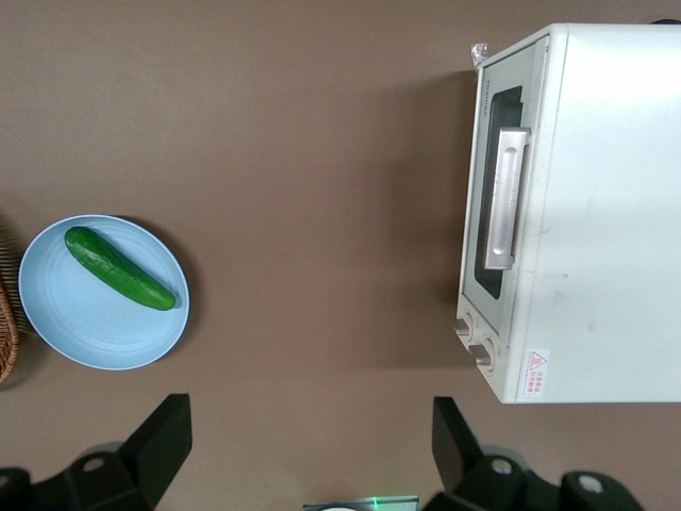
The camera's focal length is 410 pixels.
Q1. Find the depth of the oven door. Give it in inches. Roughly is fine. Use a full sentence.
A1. By my estimate, the oven door is 15 inches from the camera.

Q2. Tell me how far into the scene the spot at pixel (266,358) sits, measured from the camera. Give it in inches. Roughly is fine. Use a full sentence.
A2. Looking through the camera, the spot at pixel (266,358) is about 25 inches away.

